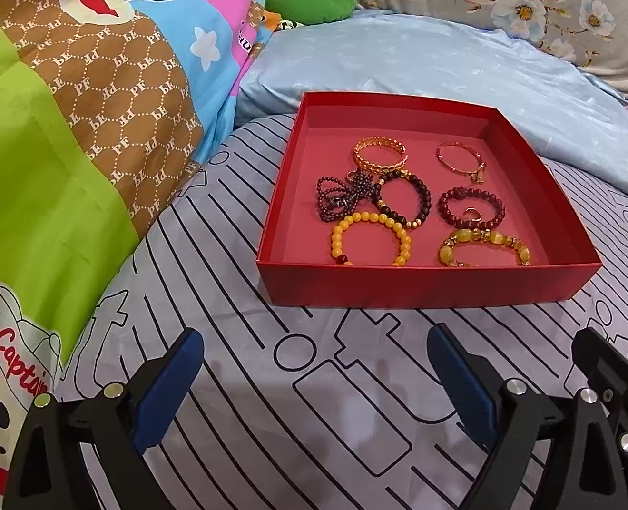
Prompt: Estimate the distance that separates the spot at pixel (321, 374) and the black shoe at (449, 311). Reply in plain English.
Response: I can't tell, because I don't see any black shoe.

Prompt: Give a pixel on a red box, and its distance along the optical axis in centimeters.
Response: (426, 284), 15.8 centimeters

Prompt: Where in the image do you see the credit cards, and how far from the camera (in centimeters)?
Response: I can't find the credit cards in this picture.

